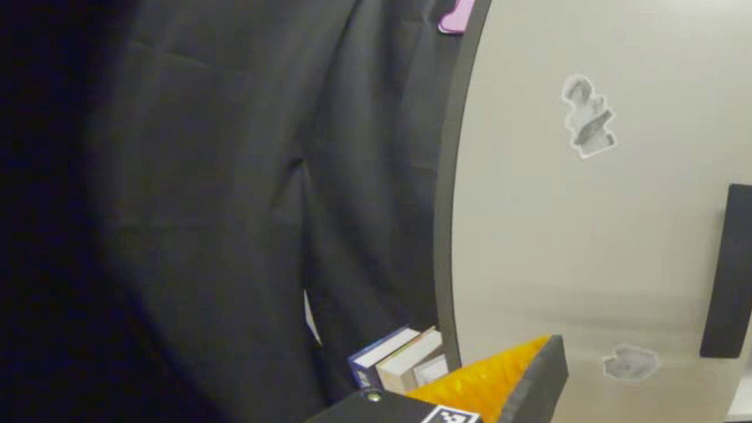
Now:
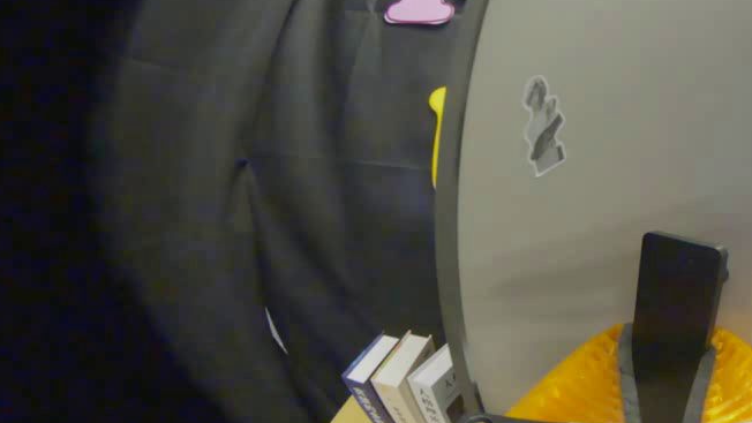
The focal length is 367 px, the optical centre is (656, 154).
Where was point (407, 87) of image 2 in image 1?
hidden
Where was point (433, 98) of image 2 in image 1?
hidden
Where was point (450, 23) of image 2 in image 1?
hidden
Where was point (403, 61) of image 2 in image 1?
hidden
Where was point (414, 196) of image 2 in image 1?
hidden
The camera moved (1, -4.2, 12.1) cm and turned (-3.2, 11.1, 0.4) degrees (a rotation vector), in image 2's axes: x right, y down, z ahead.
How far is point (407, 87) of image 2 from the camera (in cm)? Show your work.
Same point in image 1: hidden, so can't triangulate
Estimated depth ≈ 56.7 cm
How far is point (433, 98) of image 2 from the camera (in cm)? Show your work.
Same point in image 1: hidden, so can't triangulate
Estimated depth ≈ 58.2 cm
